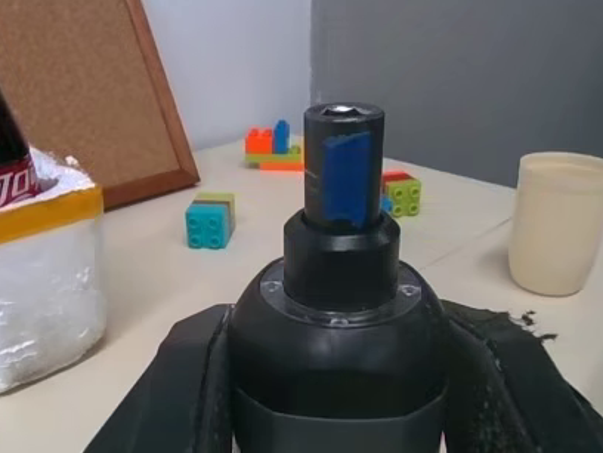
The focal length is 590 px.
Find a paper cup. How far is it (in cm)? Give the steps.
Pixel: (565, 188)
Edge pixels: (548, 295), (571, 155)
Size in the image = sqrt((571 - 548)**2 + (295 - 155)**2) = 142 px
Real size ~ 11.3 cm
Depth = focal length * real size / size in the image = 590 * 11.3 / 142 = 47.0 cm
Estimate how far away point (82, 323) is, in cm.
36.9
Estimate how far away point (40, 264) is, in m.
0.333
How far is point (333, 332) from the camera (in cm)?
7.7
